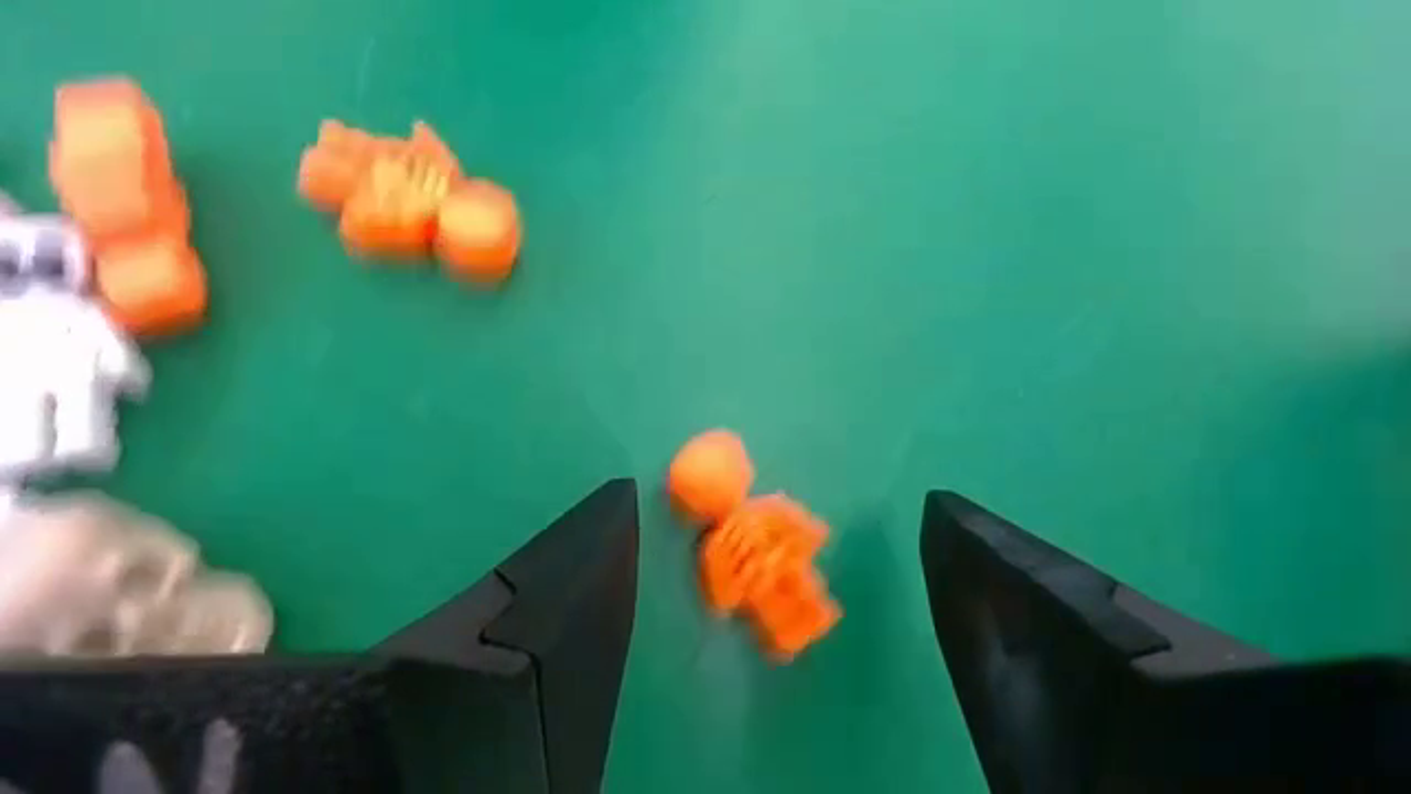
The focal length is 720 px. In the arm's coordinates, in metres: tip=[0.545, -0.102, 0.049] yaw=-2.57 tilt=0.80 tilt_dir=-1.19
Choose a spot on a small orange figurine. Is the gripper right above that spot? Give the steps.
Small orange figurine: at (752, 550)
Spot straight below the gripper: (766, 531)
Gap right in the picture: about -0.003 m
Gap up in the picture: about -0.003 m
Picture right, in the arm's axes = (cos(yaw), sin(yaw)) = (cos(-2.57), sin(-2.57)) = (-0.841, -0.541)
Picture up, in the arm's axes = (-sin(yaw), cos(yaw)) = (0.541, -0.841)
Move = gap right * picture right + gap up * picture up = -0.003 * (-0.841, -0.541) + (-0.003) * (0.541, -0.841) = (0.001, 0.004) m
New position = tip + move = (0.545, -0.102) + (0.001, 0.004) = (0.546, -0.098) m
Length of the move = sqrt(0.001^2 + 0.004^2) = 0.004 m
Lined up (within 0.02 m)? 0.004 < 0.02, so yes
